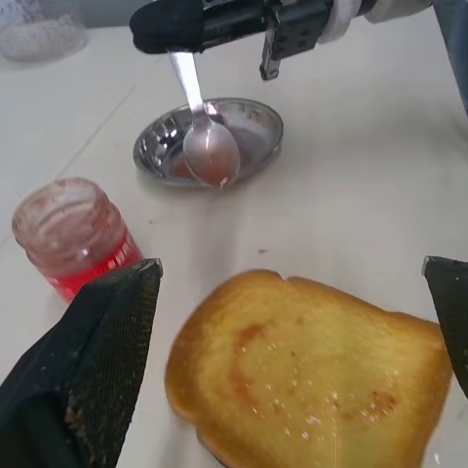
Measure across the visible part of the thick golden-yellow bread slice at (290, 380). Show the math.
True span ≈ 13.8 cm
Edges: (172, 346), (437, 422)
Span in pixels = sqrt((437 - 172)^2 + (422 - 346)^2) = 276 px
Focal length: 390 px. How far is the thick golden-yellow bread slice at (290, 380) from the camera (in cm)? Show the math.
Depth = focal length * true span / span in pixels = 390 * 13.8 / 276 = 19.5 cm
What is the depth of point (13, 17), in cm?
76.3
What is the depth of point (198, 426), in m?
0.186
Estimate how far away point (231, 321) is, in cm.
22.4
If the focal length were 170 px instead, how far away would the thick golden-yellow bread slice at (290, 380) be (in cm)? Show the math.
Depth = focal length * true span / span in pixels = 170 * 13.8 / 276 = 8.5 cm
